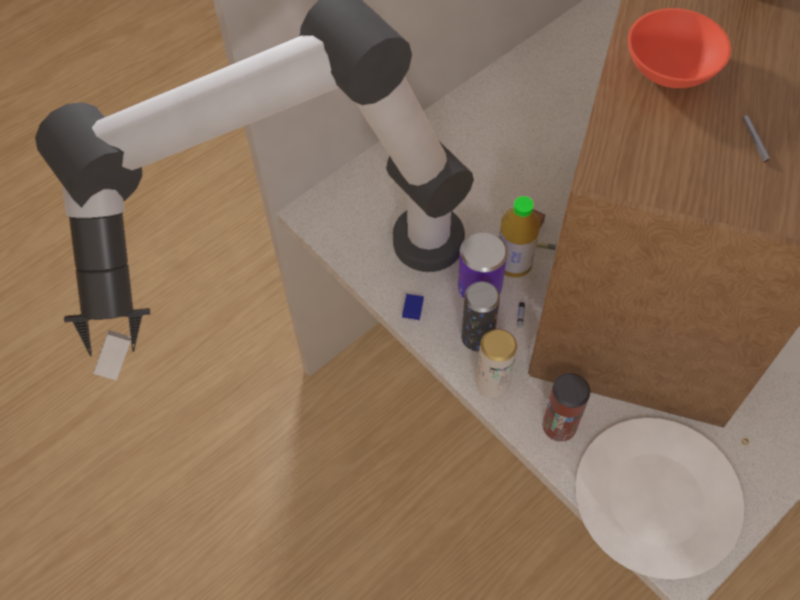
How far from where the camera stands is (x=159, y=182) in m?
2.45

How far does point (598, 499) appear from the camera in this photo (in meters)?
1.31

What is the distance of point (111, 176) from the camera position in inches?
43.69

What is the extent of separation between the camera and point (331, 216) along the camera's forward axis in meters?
1.59

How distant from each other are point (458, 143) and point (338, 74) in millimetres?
650

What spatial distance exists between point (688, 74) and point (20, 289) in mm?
1777

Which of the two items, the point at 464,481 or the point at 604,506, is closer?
the point at 604,506

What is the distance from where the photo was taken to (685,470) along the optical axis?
1339mm

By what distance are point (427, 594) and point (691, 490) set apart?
0.75m

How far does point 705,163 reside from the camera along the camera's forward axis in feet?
3.42

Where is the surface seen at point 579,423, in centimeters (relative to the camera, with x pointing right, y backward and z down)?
(26.4, -133.9, 18.2)

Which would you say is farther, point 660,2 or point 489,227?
point 489,227

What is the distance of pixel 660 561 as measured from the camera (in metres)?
1.26

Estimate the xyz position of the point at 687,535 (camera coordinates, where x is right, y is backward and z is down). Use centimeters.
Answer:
(40.8, -129.0, 33.4)

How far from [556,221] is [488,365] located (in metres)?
0.38

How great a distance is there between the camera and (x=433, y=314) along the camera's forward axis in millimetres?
1487

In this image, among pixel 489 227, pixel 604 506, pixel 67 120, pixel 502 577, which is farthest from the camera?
pixel 502 577
